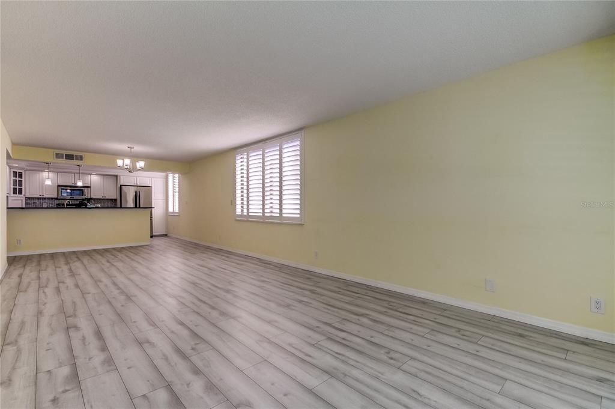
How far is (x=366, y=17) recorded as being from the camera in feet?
6.98

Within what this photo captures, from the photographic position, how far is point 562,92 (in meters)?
2.60

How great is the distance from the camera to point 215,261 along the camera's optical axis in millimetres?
5664

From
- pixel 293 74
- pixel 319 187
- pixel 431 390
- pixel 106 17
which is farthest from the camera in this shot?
pixel 319 187

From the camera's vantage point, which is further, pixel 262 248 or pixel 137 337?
pixel 262 248

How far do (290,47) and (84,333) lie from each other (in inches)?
123

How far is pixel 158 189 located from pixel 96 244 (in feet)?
12.2

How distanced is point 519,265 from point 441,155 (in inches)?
56.1

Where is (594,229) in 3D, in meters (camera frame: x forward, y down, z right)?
(2.44, 0.22, 2.51)

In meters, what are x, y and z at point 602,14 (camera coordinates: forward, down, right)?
(2.13, -1.45, 2.25)

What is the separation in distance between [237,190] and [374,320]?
15.9ft

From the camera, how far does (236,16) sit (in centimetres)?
210

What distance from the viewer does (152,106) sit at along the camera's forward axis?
391cm

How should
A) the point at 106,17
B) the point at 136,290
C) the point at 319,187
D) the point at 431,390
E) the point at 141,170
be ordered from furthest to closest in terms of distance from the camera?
the point at 141,170, the point at 319,187, the point at 136,290, the point at 106,17, the point at 431,390

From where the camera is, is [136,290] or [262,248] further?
[262,248]

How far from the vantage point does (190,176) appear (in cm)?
880

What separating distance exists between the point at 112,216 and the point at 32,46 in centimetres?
613

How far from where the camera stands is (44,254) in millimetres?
6422

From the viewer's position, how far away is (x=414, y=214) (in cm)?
359

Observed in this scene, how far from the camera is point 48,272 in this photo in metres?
4.66

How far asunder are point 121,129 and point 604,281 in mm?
6720

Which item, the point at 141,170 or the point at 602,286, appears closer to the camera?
the point at 602,286

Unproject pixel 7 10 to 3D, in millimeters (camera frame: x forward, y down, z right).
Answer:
(2002, -1389, -2148)
